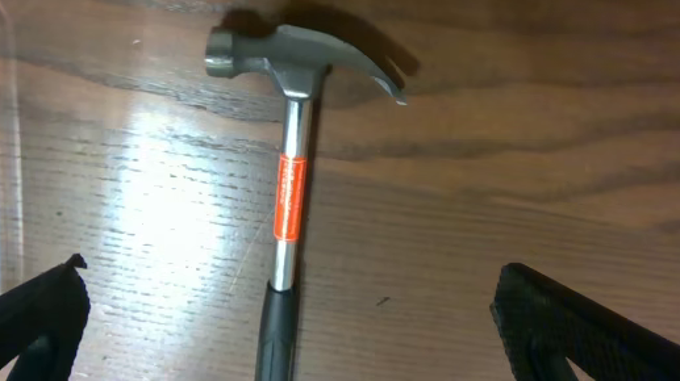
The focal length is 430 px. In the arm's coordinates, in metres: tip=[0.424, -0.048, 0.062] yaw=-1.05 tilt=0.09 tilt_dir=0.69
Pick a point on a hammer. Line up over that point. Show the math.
Hammer: pixel (292, 54)
Where the gripper would land: (290, 183)
Error right in the picture: about 0.000 m
Error up in the picture: about 0.046 m
Picture right, in the arm's axes = (cos(yaw), sin(yaw)) = (cos(-1.05), sin(-1.05)) = (0.498, -0.867)
Picture up, in the arm's axes = (-sin(yaw), cos(yaw)) = (0.867, 0.498)
Move = error right * picture right + error up * picture up = 0.000 * (0.498, -0.867) + 0.046 * (0.867, 0.498) = (0.040, 0.023) m
Goal = tip + move = (0.424, -0.048) + (0.040, 0.023) = (0.464, -0.025) m
Distance to move = sqrt(0.040^2 + 0.023^2) = 0.046 m
Already lined up (within 0.02 m)? 0.046 >= 0.02, so no
